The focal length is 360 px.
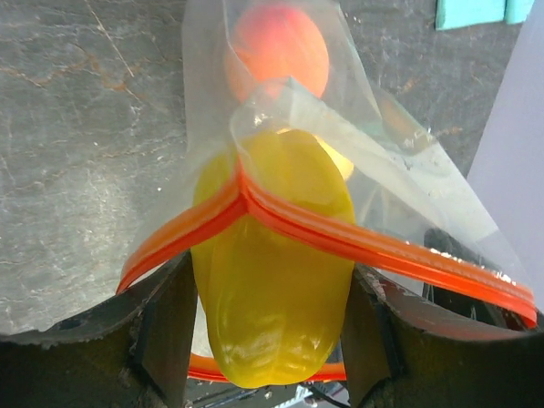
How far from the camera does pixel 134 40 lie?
0.833 feet

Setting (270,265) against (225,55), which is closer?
(270,265)

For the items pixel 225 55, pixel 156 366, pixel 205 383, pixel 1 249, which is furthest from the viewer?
pixel 205 383

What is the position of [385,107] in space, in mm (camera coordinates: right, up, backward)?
(143, 122, -447)

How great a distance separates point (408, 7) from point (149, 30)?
0.310 metres

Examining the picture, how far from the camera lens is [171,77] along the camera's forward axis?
279 millimetres

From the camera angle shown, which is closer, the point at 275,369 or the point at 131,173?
the point at 275,369

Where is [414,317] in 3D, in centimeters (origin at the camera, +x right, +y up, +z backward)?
(3.1, -2.5, -7.7)

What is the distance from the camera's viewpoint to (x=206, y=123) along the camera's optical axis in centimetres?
30.8

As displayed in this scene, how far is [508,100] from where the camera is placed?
63.2cm

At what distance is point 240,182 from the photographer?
0.358 feet

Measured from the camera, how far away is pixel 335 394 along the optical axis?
61.9cm

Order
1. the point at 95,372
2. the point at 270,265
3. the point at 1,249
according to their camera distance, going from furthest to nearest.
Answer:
the point at 1,249, the point at 270,265, the point at 95,372

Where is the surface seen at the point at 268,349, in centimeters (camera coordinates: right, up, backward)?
(-0.1, -4.8, -11.7)

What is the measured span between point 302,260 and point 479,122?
632 mm

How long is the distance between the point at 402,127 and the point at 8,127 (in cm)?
43.4

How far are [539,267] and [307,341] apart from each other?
660mm

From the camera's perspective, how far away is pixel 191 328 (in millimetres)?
127

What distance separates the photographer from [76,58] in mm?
237

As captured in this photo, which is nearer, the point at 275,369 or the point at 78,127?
the point at 275,369

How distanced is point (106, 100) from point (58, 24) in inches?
2.09

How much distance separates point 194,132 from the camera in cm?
30.5

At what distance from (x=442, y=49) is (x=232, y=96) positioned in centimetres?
33.6
